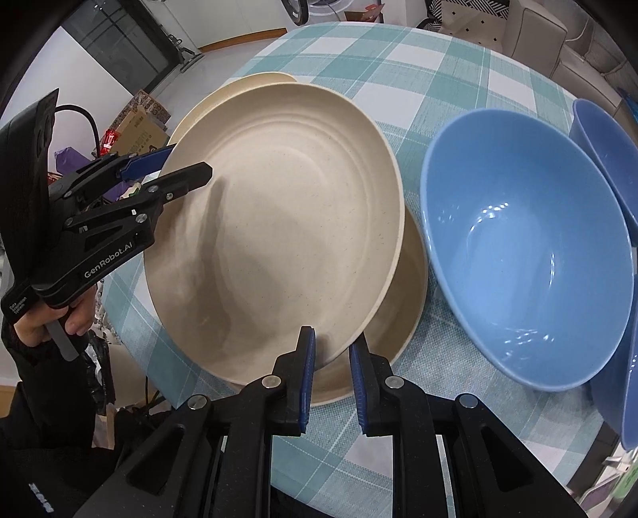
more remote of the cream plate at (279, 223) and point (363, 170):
The cream plate at (279, 223).
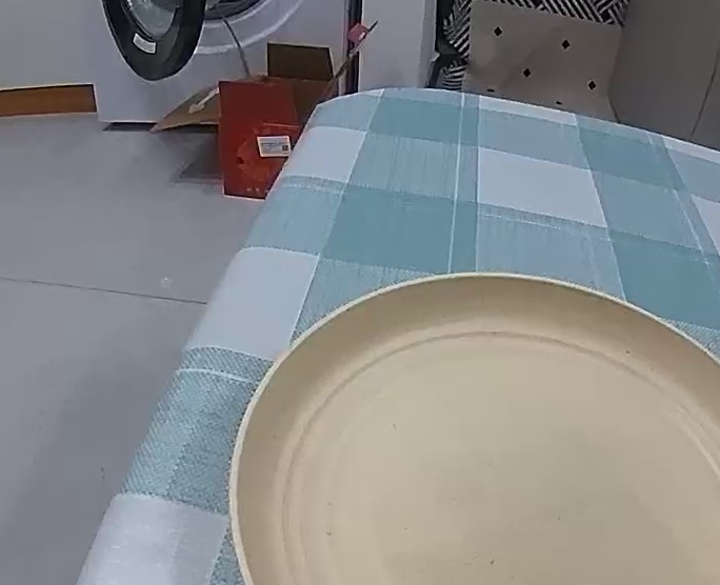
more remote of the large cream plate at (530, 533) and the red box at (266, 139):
The red box.
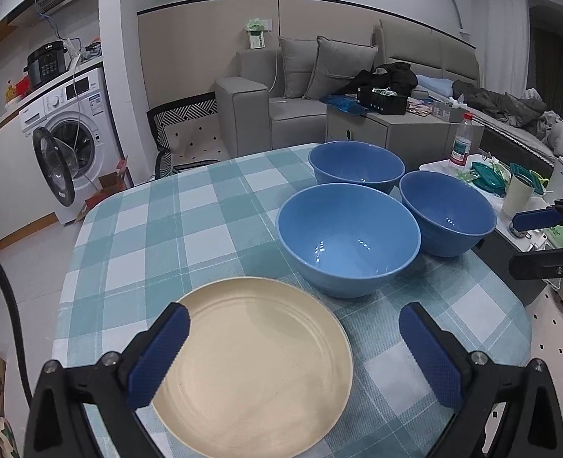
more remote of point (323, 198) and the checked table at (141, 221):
The checked table at (141, 221).
